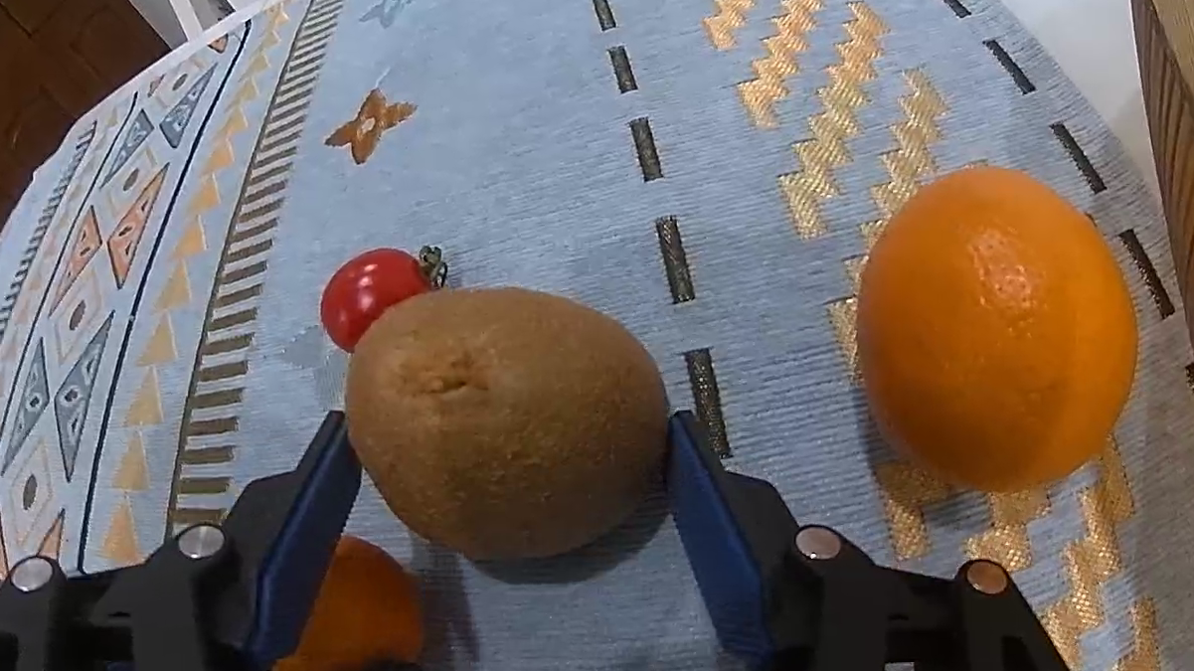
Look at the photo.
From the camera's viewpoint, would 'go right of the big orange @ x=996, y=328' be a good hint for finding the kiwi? No
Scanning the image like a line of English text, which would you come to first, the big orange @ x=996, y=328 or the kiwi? The kiwi
